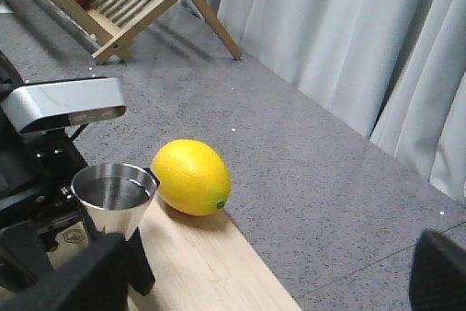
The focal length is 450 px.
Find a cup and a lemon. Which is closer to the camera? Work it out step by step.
Cup: at (114, 193), depth ≈ 26.9 cm
Lemon: at (189, 168), depth ≈ 40.1 cm
Comparison: 26.9 < 40.1
Closer to the camera: cup
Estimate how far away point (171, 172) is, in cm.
40.4
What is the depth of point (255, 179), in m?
0.550
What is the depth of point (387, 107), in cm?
71.4
